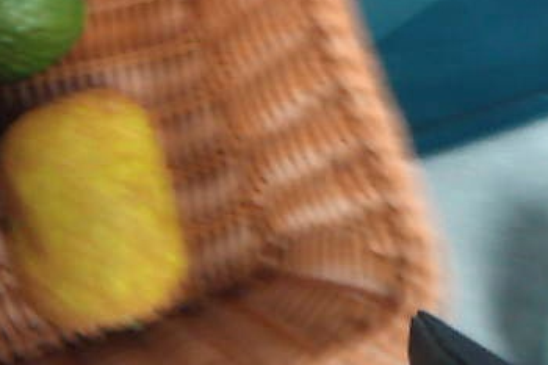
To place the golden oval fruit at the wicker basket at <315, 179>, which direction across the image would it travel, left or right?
right

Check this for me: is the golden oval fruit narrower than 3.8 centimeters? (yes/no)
No.

